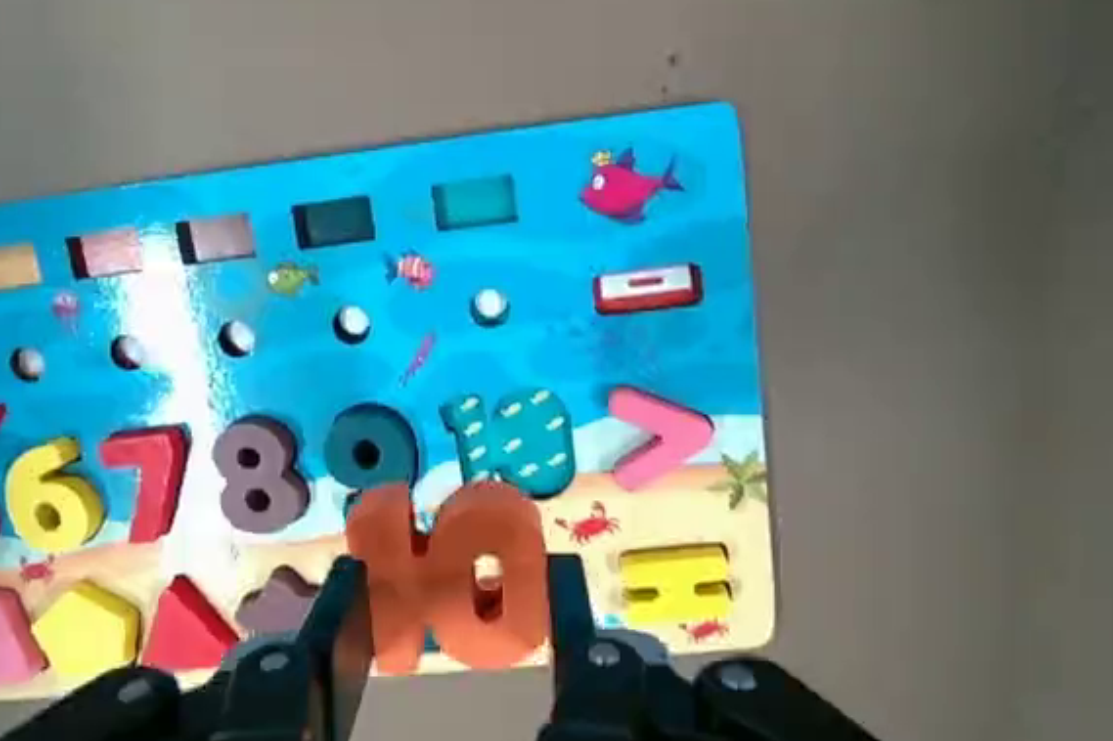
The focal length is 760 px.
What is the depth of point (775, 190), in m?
0.228
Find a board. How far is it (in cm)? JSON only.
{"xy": [153, 386], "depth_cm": 25.0}
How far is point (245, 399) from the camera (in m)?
0.249
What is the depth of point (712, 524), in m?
0.246
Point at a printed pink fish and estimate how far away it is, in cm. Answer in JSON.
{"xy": [409, 266], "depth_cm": 23.7}
